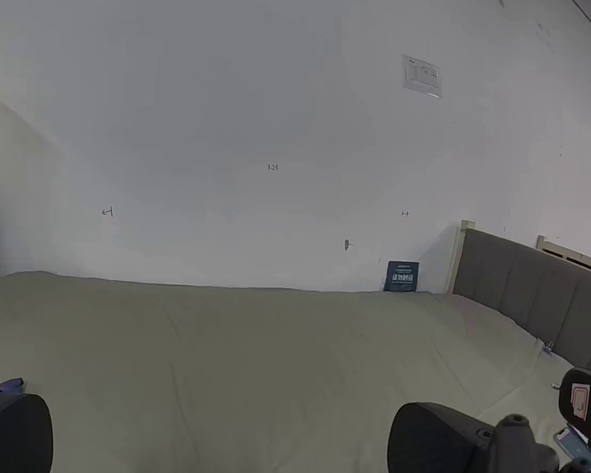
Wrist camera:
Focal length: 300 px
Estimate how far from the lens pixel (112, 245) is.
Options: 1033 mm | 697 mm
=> 1033 mm
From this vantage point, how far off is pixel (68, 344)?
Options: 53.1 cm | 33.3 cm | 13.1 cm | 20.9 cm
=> 53.1 cm
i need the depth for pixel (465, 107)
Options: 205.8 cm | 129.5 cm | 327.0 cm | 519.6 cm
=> 129.5 cm
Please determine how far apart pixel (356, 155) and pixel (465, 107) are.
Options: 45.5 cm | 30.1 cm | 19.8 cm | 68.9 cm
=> 68.9 cm
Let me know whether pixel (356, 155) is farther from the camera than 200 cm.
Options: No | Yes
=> No
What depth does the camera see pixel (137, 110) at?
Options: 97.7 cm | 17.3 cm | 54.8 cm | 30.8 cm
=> 97.7 cm
